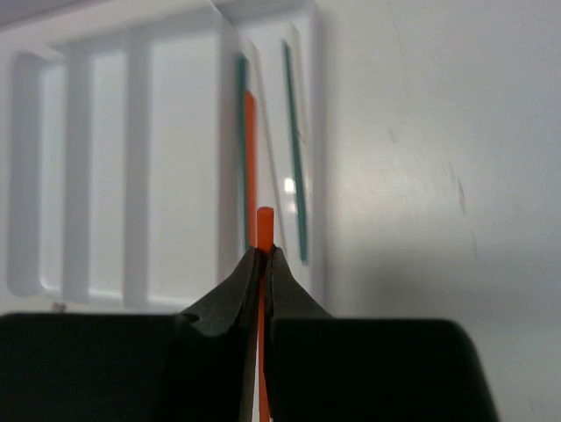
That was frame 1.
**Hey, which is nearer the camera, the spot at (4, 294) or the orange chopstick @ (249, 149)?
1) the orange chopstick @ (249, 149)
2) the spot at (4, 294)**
1

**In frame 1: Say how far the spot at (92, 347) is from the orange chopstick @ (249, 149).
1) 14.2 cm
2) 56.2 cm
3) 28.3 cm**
3

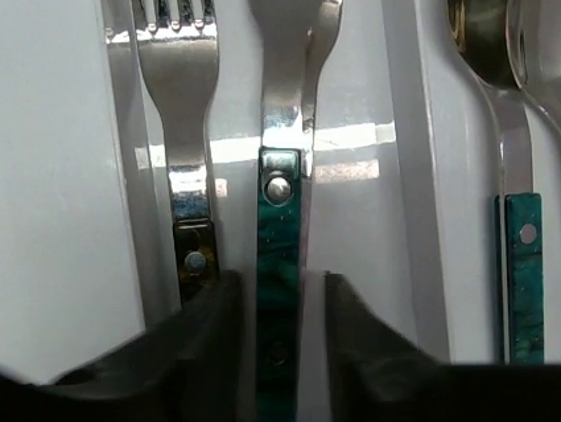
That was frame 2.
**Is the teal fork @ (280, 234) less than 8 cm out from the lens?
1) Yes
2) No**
2

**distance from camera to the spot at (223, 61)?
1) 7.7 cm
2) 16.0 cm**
2

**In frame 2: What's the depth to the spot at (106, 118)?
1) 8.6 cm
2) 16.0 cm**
2

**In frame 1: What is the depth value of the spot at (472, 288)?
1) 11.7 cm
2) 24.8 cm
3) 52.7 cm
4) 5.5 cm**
2

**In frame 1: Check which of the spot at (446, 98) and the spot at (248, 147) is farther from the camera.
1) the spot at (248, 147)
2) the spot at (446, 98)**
1

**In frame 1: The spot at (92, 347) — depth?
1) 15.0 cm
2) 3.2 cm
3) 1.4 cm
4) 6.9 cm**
2

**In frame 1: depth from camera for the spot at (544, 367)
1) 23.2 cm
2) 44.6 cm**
1

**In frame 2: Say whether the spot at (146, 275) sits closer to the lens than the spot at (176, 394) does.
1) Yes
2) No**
2

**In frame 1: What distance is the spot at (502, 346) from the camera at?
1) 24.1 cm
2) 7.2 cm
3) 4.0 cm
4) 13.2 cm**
1

